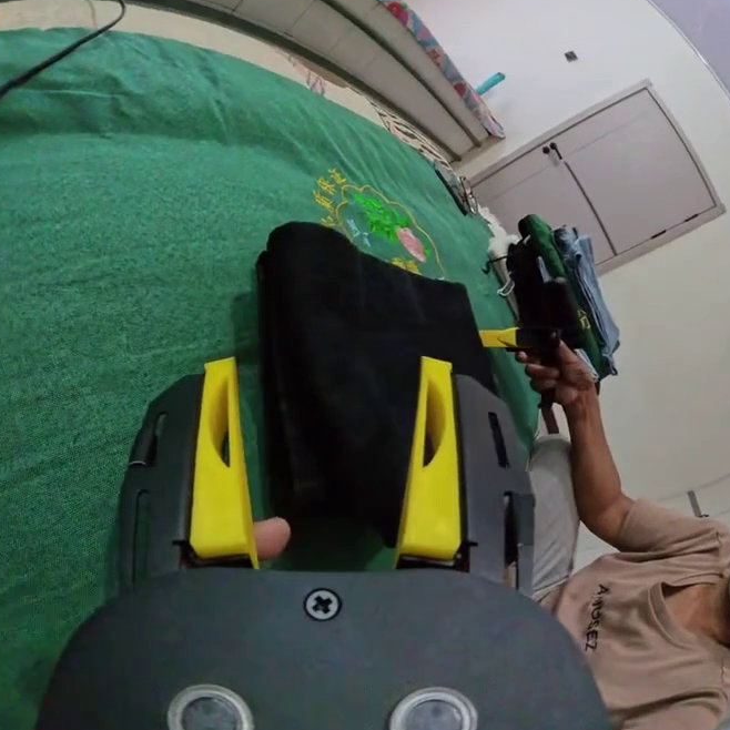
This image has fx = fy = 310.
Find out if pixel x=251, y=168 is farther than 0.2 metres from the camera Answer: yes
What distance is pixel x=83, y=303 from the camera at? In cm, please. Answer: 11.9 centimetres
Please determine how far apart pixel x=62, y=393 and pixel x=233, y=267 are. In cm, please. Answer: 13.6 centimetres
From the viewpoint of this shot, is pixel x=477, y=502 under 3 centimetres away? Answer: no
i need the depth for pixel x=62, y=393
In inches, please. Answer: 4.0 inches
